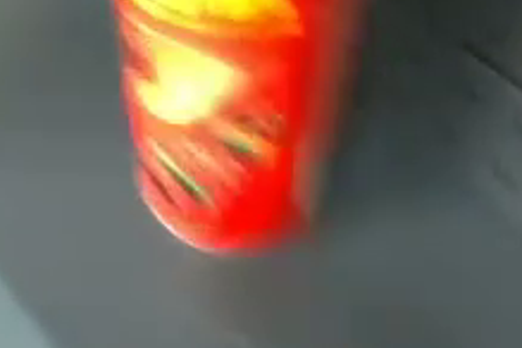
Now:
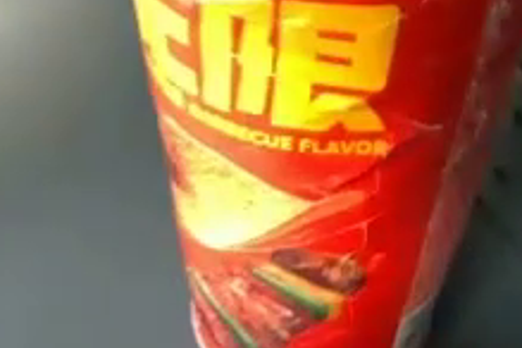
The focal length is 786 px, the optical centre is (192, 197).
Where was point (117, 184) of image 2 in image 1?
[53, 113]
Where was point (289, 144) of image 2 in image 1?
[217, 26]
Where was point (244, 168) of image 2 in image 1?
[187, 50]
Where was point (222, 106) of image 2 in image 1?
[171, 6]
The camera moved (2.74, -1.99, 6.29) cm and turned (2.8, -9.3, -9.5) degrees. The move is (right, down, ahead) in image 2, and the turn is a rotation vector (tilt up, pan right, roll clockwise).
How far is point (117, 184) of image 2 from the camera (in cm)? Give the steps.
Match in image 1: (53, 113)
Lens distortion: small
With the camera's turn undone = (53, 113) rotated by (-2.8, 9.3, 9.5) degrees = (194, 142)
Disparity in x = 194 - 117 = 77 px
Pixels from centre = 194 - 192 = 2 px
Depth = (focal length * move right - pixels from centre * move ahead) / disparity = (786 * 2.74 - 2 * 6.29) / 77 = (2153.64 - 12.58) / 77 = 2141.06 / 77 = 27.8 cm
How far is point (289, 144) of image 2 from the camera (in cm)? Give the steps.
Match in image 1: (217, 26)
Lens distortion: small
With the camera's turn undone = (217, 26) rotated by (-2.8, 9.3, 9.5) degrees = (370, 80)
Disparity in x = 370 - 289 = 81 px
Pixels from centre = 370 - 192 = 178 px
Depth = (focal length * move right - pixels from centre * move ahead) / disparity = (786 * 2.74 - 178 * 6.29) / 81 = (2153.64 - 1119.62) / 81 = 1034.02 / 81 = 12.8 cm
